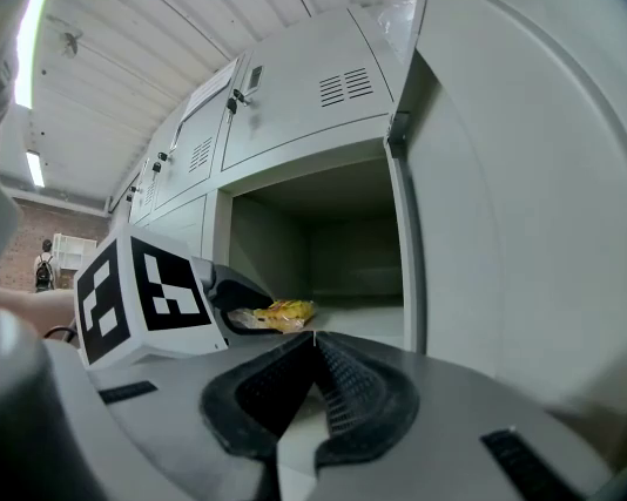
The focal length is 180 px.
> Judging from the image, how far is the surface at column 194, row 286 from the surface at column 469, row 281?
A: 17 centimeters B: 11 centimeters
A
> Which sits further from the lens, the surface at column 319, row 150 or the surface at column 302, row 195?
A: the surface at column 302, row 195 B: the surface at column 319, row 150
A
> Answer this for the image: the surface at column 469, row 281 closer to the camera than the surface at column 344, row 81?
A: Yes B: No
A
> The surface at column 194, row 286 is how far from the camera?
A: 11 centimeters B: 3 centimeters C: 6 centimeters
A
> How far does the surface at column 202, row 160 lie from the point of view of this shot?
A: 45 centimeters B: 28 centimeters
B
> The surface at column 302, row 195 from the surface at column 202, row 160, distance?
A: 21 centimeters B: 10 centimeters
A
